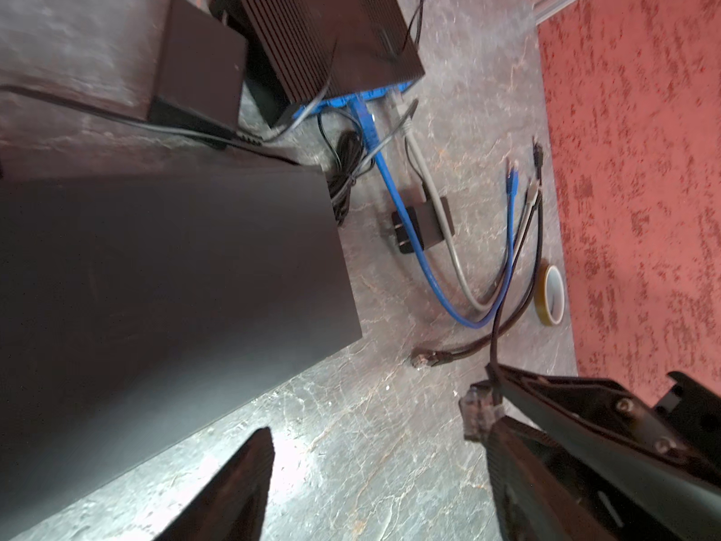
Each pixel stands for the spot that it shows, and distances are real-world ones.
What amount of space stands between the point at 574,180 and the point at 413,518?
0.604 metres

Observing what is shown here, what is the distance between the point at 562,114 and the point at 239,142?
0.647m

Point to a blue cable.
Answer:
[373,136]

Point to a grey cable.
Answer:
(418, 158)

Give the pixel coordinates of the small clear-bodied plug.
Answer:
(476, 411)

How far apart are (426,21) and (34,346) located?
0.375 metres

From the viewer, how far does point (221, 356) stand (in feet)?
0.465

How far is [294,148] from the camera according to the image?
0.202 metres

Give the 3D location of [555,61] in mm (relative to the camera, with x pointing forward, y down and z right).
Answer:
(565, -380, 381)

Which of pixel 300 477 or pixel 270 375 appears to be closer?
pixel 270 375

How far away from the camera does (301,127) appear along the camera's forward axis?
0.207 m

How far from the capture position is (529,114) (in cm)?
47.7

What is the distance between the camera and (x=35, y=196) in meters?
0.109

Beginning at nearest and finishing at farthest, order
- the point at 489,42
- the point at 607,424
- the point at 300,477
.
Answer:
the point at 607,424 → the point at 300,477 → the point at 489,42

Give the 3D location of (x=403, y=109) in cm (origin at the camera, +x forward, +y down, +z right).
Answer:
(23.9, -12.0, 3.5)

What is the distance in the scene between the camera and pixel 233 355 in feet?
0.475

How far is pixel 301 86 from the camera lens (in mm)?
172

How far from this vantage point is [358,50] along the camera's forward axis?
8.06 inches

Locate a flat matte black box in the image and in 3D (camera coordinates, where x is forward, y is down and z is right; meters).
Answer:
[139,305], at (0.124, 0.013, -0.085)

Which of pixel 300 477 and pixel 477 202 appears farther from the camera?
pixel 477 202

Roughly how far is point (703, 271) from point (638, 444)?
1.844ft
